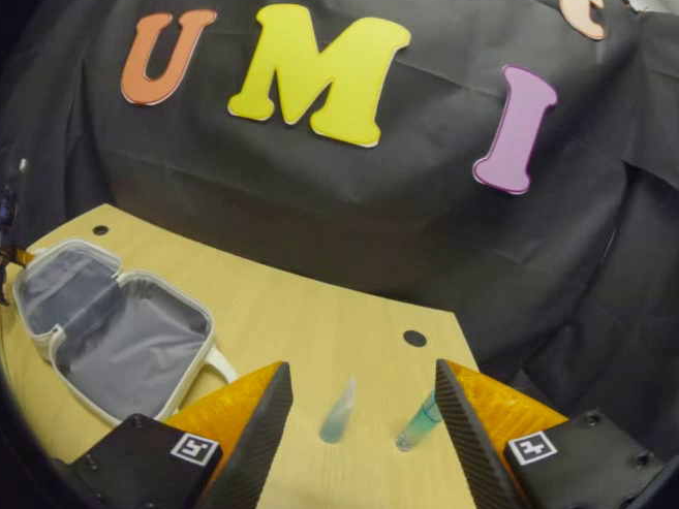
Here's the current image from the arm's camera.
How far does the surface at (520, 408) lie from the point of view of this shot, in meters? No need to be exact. 0.09 meters
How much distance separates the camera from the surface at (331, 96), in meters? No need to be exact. 0.60 meters
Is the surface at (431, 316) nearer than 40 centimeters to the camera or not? no
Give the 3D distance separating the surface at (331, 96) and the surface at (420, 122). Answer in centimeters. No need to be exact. 19 centimeters
